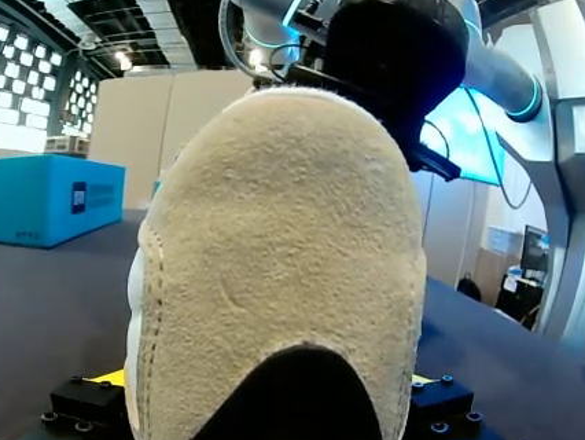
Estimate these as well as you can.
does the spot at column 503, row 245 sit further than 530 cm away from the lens no
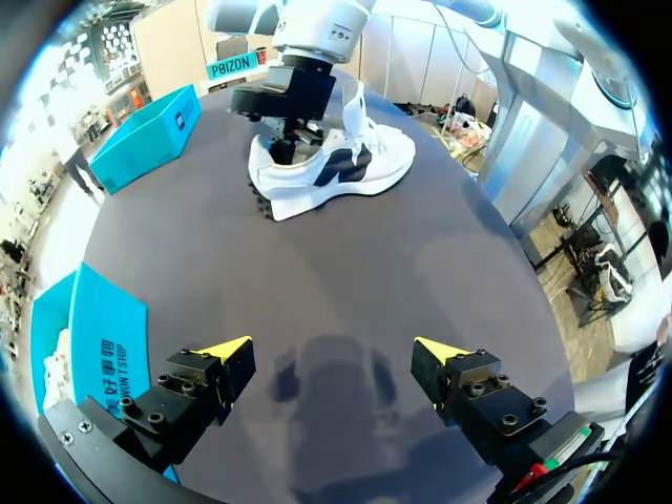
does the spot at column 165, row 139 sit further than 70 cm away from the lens no
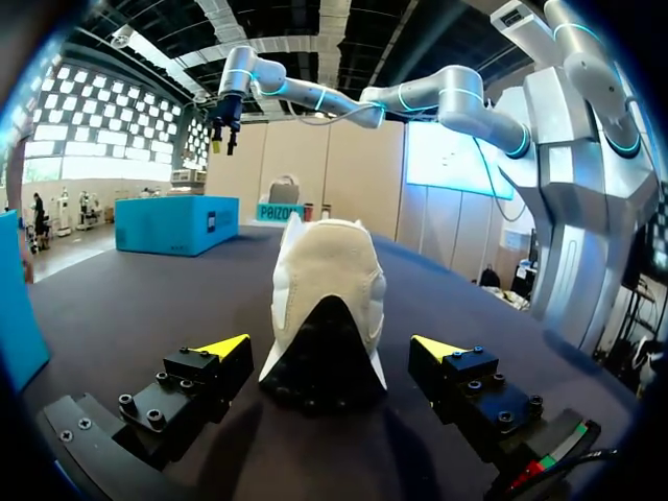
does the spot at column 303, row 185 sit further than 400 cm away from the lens no
